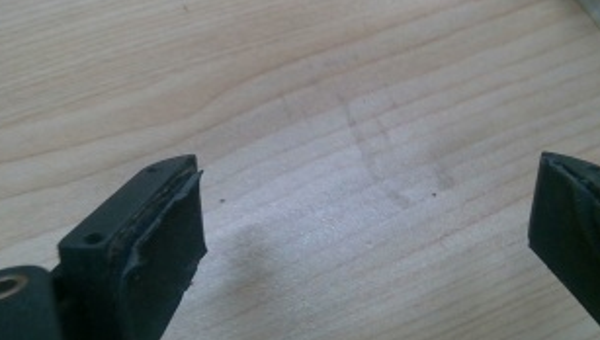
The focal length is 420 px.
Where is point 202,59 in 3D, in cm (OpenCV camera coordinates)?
(-3.5, -4.0, 15.3)

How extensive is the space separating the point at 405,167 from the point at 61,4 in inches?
5.63

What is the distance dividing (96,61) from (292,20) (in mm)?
72

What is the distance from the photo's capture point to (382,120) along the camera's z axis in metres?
0.142

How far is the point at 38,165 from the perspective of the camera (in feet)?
0.469

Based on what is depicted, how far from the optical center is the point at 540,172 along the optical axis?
0.289 ft

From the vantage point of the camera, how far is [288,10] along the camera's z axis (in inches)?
6.21

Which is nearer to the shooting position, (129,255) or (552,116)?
(129,255)

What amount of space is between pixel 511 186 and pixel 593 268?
0.062 metres

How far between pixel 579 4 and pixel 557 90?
0.040 meters

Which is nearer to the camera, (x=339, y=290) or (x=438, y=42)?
(x=339, y=290)

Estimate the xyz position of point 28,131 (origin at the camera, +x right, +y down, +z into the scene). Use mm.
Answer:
(-92, -13, 147)

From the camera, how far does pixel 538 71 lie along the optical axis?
5.71 inches

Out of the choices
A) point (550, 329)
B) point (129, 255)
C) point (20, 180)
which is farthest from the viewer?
point (20, 180)

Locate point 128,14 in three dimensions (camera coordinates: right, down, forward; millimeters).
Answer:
(-65, -59, 160)

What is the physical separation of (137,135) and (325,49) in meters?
0.072

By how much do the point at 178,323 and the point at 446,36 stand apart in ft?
0.432

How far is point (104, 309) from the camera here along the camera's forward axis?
2.57 inches

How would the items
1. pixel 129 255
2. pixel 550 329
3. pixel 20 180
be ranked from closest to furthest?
pixel 129 255 < pixel 550 329 < pixel 20 180

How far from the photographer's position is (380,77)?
147 millimetres

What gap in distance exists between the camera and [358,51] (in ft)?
0.494

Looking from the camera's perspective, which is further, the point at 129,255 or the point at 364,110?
the point at 364,110

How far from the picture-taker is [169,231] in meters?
0.080
